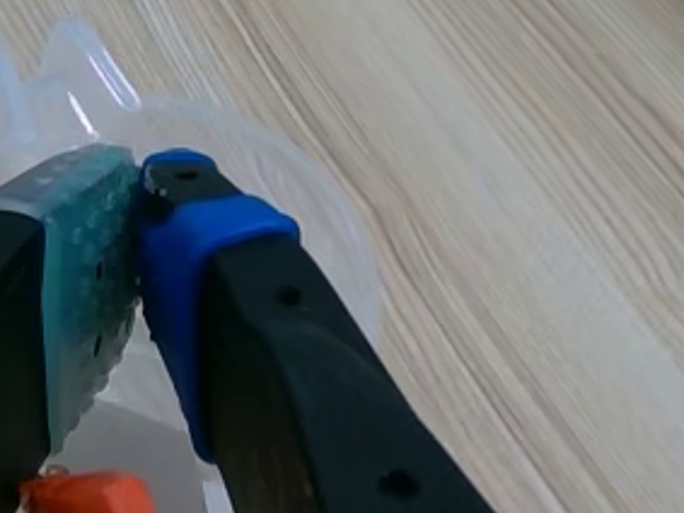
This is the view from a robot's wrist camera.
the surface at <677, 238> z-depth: 36cm.
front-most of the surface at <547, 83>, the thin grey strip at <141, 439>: The thin grey strip at <141, 439>.
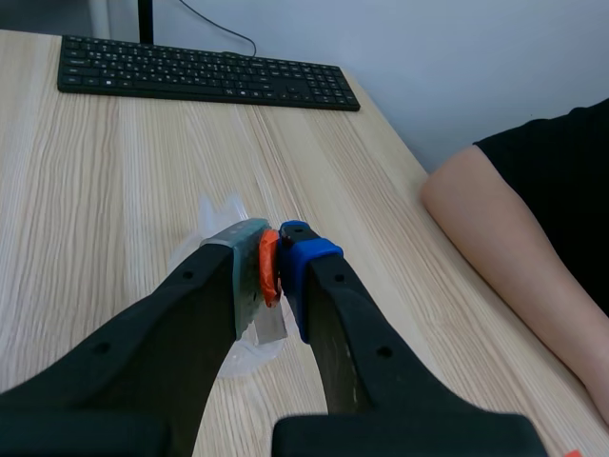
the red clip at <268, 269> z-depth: 12cm.
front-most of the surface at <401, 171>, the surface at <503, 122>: The surface at <401, 171>.
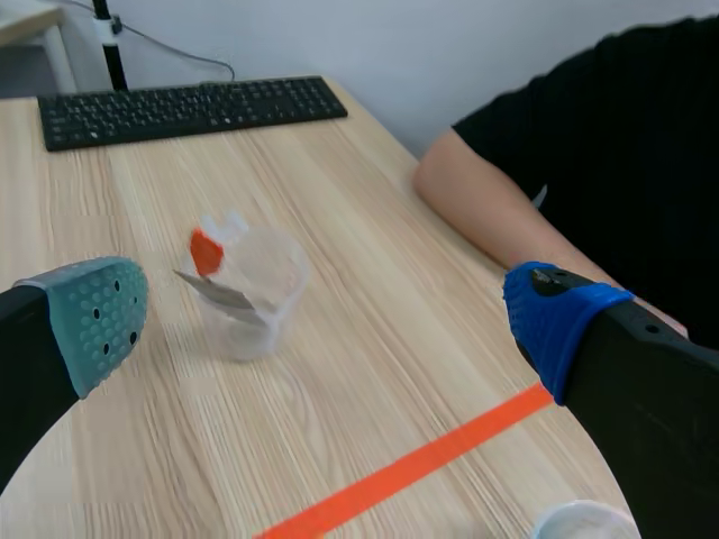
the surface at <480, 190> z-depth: 51cm.
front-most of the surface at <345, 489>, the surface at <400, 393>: The surface at <345, 489>.
